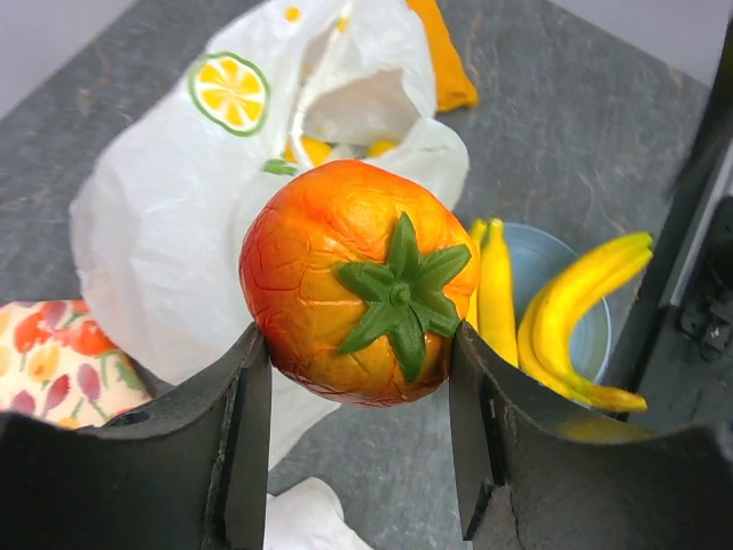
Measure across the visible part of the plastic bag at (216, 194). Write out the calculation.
Physical size: about 33.4 cm
Edge pixels: (81, 282), (429, 58)
Apparent size = sqrt((429 - 81)^2 + (282 - 58)^2) = 414 px
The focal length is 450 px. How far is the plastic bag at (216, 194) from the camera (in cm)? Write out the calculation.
Depth = focal length * physical size / apparent size = 450 * 33.4 / 414 = 36.3 cm
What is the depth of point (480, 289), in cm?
44.6
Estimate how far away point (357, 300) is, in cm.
12.0
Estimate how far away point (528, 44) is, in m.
0.605
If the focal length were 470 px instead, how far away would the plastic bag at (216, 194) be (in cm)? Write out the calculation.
Depth = focal length * physical size / apparent size = 470 * 33.4 / 414 = 37.9 cm
